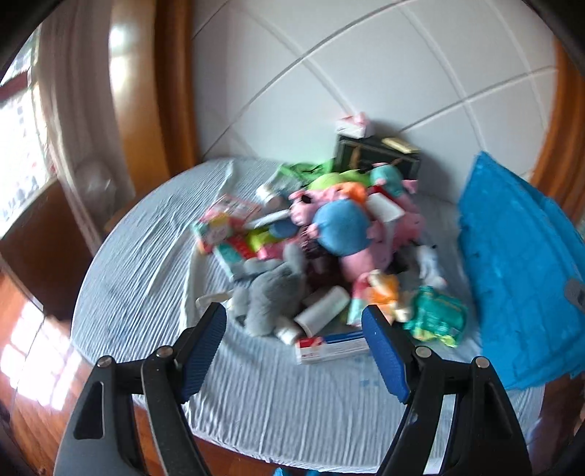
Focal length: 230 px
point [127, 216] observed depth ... 58.2 centimeters
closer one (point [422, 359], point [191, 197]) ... Point [422, 359]
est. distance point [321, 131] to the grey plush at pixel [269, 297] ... 70.3 centimeters
